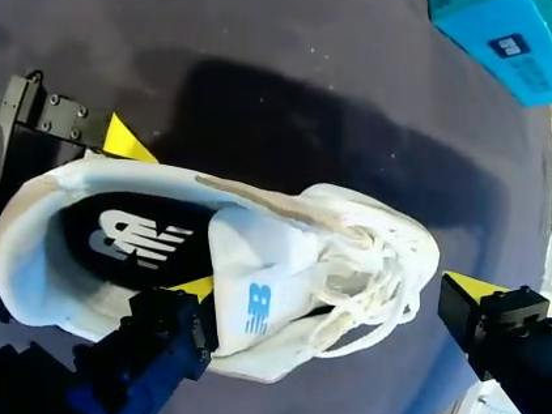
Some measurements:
Estimate how far from the lens the spot at x=237, y=35 is.
1: 26.6 in
2: 13.7 in
3: 51.8 in
4: 7.0 in
Answer:
4
From the camera, how far is the spot at x=433, y=95?
1: 10.1 in
2: 15.5 in
Answer:
1
What's the 3D distance the spot at x=294, y=184 to the spot at x=164, y=94?
1: 4.6 in
2: 7.9 in
Answer:
1
